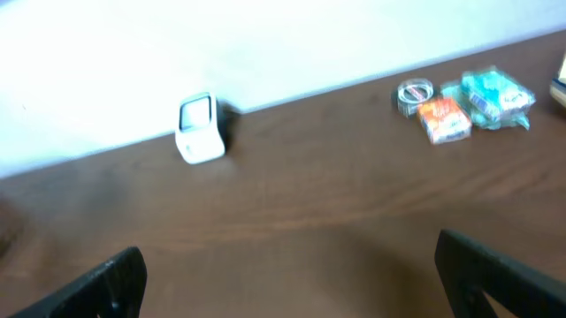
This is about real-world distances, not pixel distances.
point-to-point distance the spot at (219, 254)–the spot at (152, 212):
7 in
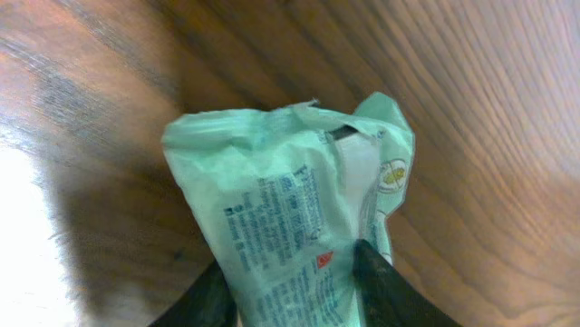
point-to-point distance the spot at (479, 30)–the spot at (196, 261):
6 in
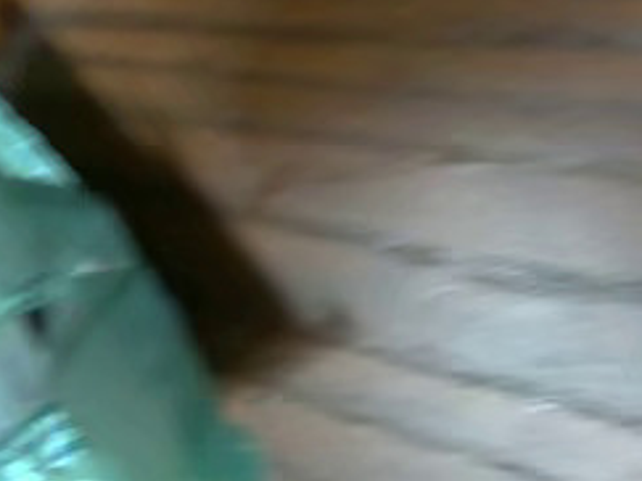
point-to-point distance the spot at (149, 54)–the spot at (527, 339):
3 in
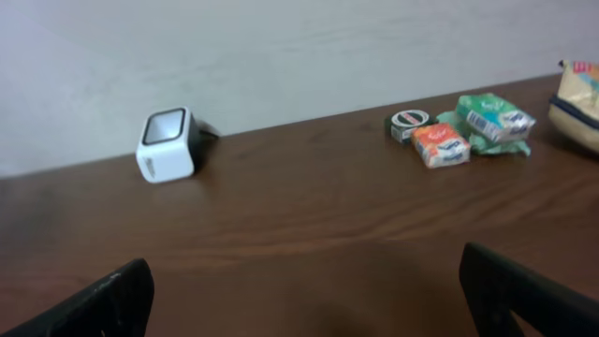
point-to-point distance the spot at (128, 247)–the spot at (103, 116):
14 in
